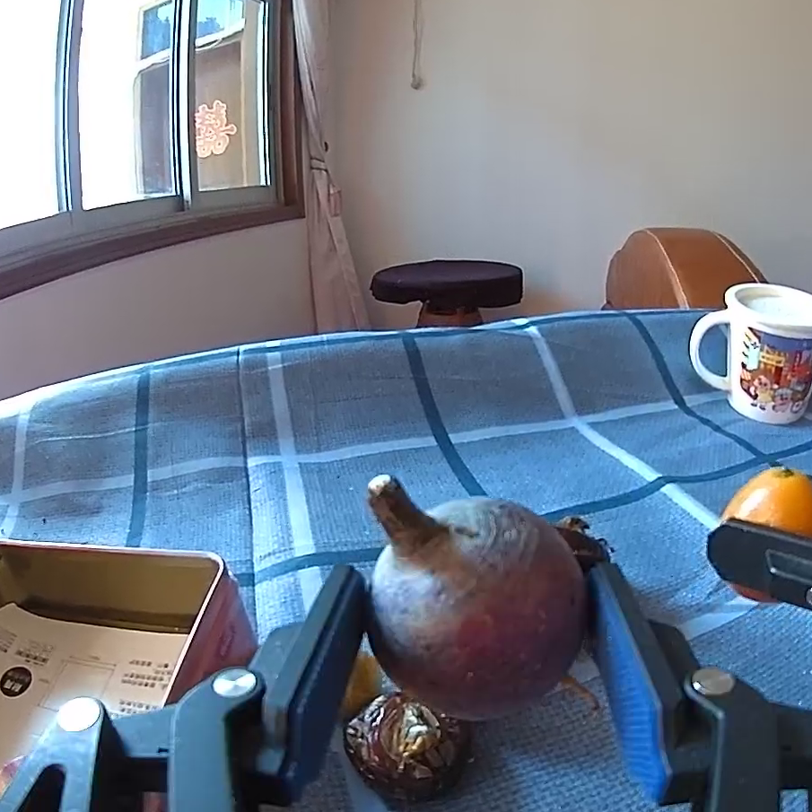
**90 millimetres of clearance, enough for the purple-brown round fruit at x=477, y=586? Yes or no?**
yes

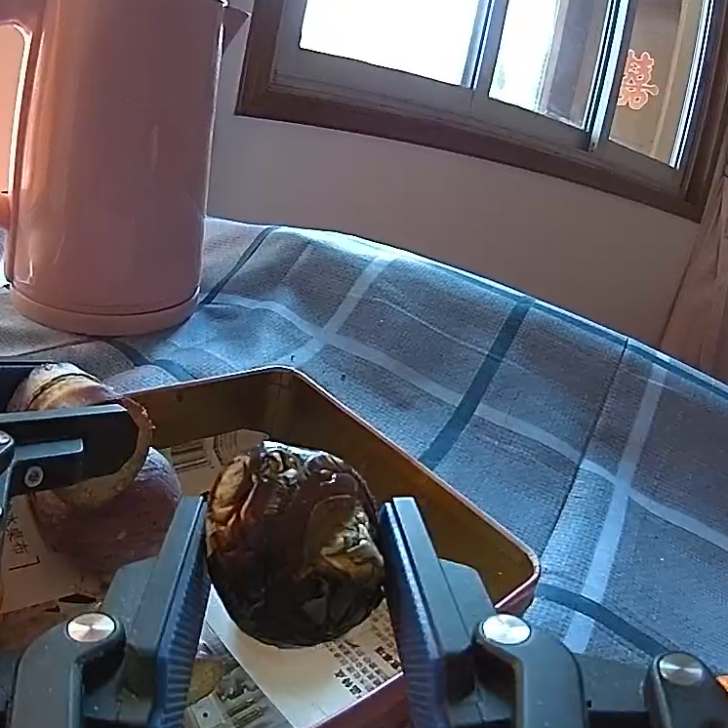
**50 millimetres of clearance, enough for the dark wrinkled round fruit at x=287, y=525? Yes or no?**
yes

